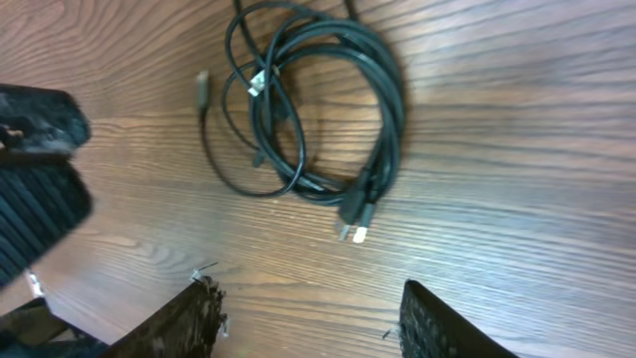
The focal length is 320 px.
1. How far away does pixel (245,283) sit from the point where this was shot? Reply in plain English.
Pixel (245,283) is at a depth of 33.8cm.
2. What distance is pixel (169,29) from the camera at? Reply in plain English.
Pixel (169,29) has a depth from the camera of 27.2cm.
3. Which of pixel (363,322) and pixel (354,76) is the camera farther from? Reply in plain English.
Of pixel (363,322) and pixel (354,76), the camera is farther from pixel (363,322).
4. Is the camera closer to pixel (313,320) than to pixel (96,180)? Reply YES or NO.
YES
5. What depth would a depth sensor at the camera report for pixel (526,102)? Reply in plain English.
The photo places pixel (526,102) at a depth of 16.9cm.
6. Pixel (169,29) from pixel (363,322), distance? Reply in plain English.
Going straight from pixel (169,29) to pixel (363,322) covers 30.0cm.
